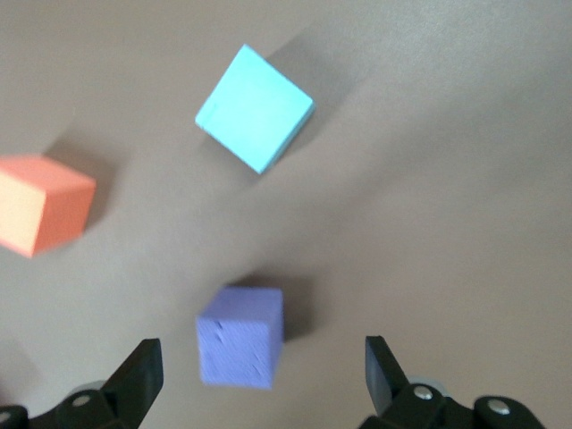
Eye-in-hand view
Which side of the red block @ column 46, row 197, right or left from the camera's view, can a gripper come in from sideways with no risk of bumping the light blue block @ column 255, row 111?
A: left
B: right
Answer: A: left
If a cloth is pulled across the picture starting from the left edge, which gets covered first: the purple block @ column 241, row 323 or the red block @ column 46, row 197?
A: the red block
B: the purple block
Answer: A: the red block
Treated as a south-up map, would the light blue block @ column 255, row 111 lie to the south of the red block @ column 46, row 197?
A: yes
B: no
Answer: A: yes
